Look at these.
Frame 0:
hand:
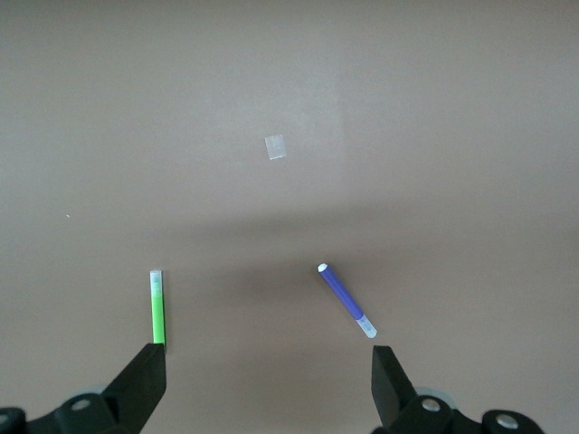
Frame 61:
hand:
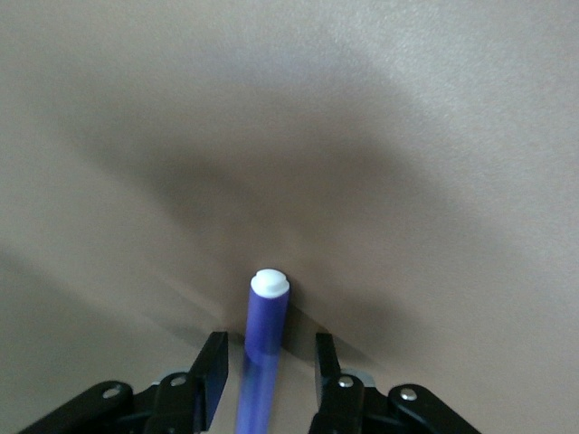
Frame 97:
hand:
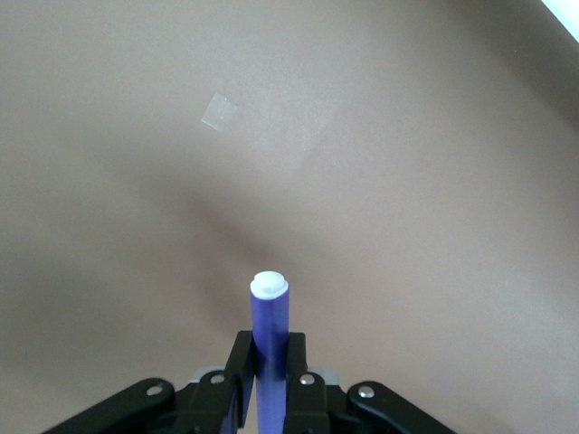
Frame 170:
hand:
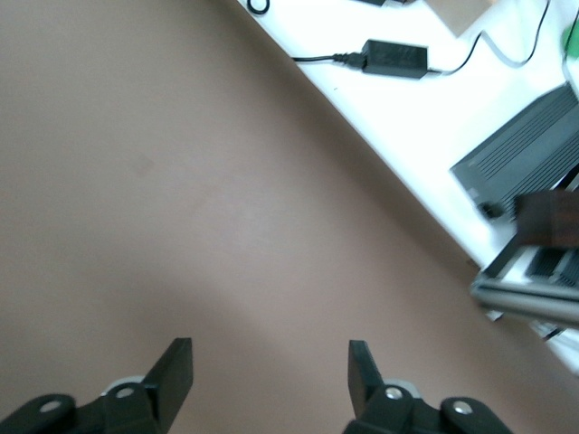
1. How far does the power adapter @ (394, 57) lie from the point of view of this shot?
roughly 54.5 cm
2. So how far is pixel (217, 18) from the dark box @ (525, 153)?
roughly 52.4 cm
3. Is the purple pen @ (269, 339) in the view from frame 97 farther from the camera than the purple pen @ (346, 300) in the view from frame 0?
no
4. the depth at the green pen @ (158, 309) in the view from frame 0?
roughly 51.2 cm
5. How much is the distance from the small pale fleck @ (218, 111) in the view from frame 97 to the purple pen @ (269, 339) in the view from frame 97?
roughly 25.4 cm
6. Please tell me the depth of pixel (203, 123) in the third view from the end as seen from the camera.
roughly 12.5 cm
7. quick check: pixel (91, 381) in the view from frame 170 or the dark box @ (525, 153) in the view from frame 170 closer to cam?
pixel (91, 381) in the view from frame 170
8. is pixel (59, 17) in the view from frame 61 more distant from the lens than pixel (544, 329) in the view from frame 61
no
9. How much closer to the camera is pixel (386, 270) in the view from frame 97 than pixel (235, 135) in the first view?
8.0 cm
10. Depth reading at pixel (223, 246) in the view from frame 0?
roughly 50.2 cm
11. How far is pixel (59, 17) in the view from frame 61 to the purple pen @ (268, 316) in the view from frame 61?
roughly 12.9 cm
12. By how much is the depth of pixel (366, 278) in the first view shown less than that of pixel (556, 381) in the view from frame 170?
7.9 cm
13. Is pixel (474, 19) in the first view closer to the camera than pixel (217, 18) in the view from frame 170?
yes
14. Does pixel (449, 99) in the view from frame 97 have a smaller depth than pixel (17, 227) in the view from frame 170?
yes
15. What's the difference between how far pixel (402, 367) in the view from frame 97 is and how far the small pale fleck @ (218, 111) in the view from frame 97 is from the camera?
roughly 9.1 cm
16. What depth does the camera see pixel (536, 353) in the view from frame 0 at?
roughly 52.4 cm
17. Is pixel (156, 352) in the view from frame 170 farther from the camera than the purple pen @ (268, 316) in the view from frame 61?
yes
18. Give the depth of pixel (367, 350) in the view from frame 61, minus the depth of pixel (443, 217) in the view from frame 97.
-22.7 cm
